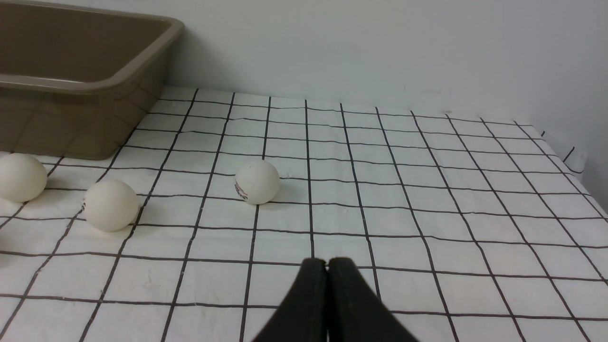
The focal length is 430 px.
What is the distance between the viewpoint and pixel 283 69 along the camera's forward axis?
56.3 cm

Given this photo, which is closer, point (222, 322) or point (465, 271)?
point (222, 322)

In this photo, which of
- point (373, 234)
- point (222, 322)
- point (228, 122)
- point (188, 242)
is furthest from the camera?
point (228, 122)

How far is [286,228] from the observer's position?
0.365 meters

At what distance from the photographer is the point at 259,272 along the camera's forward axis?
321mm

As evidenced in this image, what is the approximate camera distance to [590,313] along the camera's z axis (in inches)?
12.58

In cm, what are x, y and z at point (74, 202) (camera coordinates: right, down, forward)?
(-20.3, 2.0, 36.8)

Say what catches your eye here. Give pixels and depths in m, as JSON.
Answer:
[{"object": "box", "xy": [71, 85], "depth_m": 0.354}]

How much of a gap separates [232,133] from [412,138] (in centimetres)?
21.5

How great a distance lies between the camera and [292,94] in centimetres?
58.3

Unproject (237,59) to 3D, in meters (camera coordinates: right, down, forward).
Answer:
(-0.098, -0.154, 0.558)

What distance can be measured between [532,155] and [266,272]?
370 millimetres

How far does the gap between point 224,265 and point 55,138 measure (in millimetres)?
214

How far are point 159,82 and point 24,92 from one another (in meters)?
0.177

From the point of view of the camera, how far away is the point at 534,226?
1.319 ft

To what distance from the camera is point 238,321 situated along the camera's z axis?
28.5 cm

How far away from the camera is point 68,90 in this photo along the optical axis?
34.9 cm
